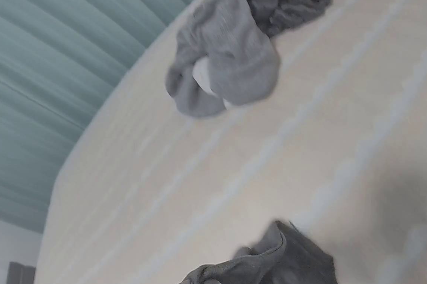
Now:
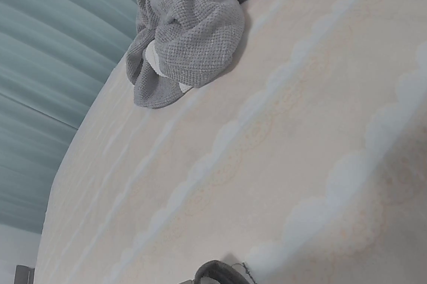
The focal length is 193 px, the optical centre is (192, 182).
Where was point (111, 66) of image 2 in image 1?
[121, 70]
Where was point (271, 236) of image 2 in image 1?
[304, 204]
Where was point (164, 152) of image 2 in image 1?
[215, 153]
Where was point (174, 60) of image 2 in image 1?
[227, 85]
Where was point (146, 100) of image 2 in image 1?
[192, 110]
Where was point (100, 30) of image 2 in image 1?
[112, 32]
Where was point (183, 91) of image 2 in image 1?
[226, 107]
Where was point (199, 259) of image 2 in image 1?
[256, 223]
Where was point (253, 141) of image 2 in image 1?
[289, 149]
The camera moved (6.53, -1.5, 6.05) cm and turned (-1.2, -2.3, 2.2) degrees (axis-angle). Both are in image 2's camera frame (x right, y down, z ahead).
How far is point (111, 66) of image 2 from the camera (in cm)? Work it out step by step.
Same point in image 1: (121, 70)
Lens distortion: too large to triangulate
Depth by eye ≈ 113.9 cm
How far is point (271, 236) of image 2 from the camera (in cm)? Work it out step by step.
Same point in image 1: (304, 204)
Lens distortion: too large to triangulate
Depth by eye ≈ 8.9 cm
